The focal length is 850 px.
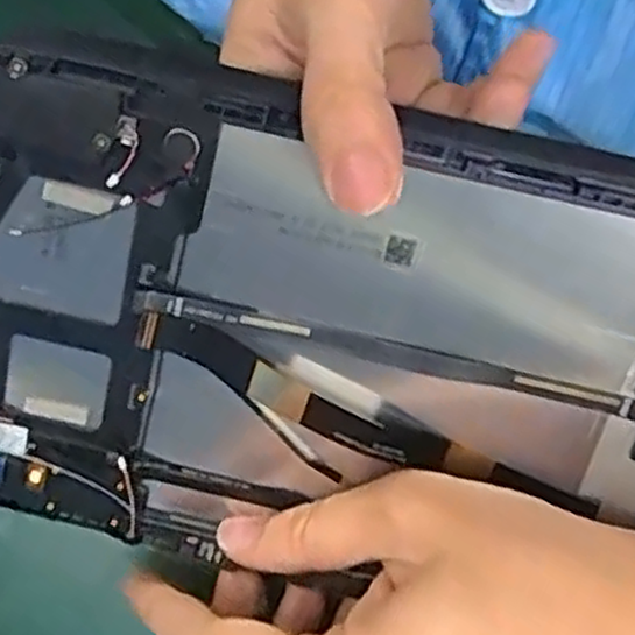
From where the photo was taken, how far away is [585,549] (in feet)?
0.745

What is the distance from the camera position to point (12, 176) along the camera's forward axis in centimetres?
23.3

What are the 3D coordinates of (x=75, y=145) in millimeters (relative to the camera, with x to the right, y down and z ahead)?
(-67, -48, 227)

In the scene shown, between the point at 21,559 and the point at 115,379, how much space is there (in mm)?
91

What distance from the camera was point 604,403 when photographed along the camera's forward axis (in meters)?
0.258

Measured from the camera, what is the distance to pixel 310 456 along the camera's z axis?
0.890 feet

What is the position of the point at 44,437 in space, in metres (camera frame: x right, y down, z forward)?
(-0.087, 0.037, 0.271)

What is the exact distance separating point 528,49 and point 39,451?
19.3cm

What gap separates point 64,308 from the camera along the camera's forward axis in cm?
25.3

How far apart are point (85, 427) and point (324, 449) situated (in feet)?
0.245

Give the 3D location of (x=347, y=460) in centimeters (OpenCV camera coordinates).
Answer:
(0.8, 4.2, 26.9)

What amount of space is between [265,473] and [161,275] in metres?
0.096

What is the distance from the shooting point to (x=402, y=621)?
8.75 inches

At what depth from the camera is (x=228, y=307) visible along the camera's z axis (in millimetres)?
248

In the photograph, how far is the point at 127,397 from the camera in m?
0.264

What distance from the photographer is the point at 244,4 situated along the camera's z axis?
0.799ft

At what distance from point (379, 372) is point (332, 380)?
0.015m
